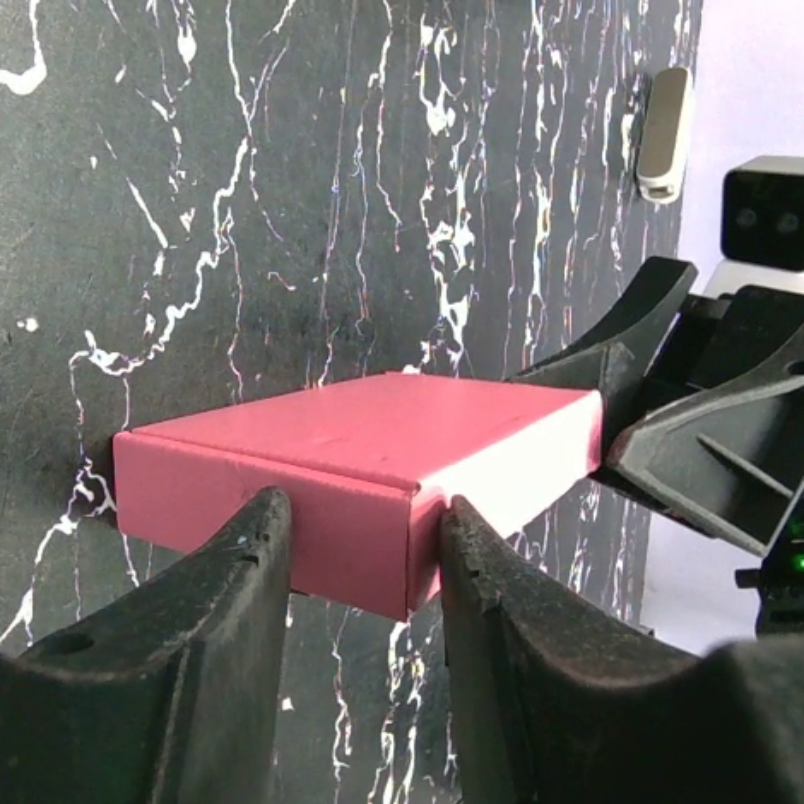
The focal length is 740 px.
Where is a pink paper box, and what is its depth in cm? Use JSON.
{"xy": [373, 445], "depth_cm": 16.2}
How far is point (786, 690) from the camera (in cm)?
3.2
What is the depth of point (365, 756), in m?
0.292
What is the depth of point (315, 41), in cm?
22.4
